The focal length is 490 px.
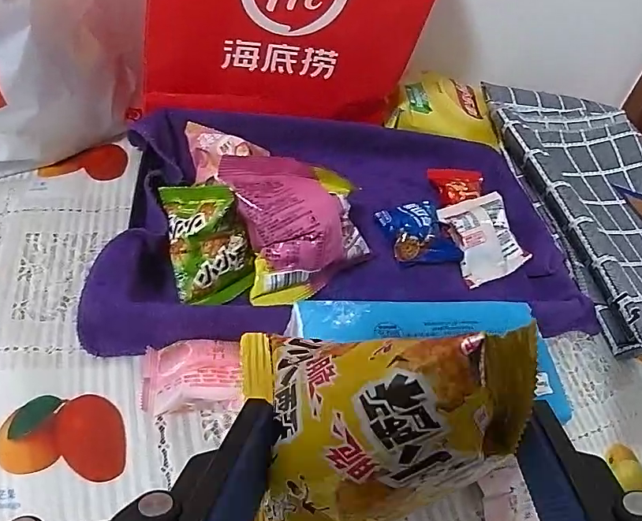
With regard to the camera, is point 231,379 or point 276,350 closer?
point 276,350

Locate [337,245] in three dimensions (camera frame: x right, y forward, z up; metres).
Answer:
(0.010, 0.303, 0.009)

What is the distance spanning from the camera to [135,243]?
283 millimetres

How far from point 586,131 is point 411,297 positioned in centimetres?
35.7

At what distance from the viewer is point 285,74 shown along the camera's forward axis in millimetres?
388

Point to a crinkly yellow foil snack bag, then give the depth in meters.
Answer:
[397,440], 0.095 meters

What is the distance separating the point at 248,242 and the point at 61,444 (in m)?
0.171

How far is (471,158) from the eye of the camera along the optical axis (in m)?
0.454

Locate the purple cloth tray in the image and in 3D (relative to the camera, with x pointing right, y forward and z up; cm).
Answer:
(410, 169), at (8.3, 44.7, 8.7)

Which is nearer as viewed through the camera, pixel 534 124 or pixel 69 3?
pixel 69 3

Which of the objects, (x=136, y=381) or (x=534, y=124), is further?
(x=534, y=124)

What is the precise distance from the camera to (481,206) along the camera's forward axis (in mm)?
392

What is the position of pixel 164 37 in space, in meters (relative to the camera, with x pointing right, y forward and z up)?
(-0.128, 0.340, 0.174)

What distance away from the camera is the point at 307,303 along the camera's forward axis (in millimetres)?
259

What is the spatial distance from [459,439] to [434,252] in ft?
0.916

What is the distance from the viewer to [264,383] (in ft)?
0.395

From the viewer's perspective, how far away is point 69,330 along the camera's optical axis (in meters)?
0.276

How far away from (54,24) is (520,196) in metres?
0.414

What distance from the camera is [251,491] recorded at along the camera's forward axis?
9.1 cm
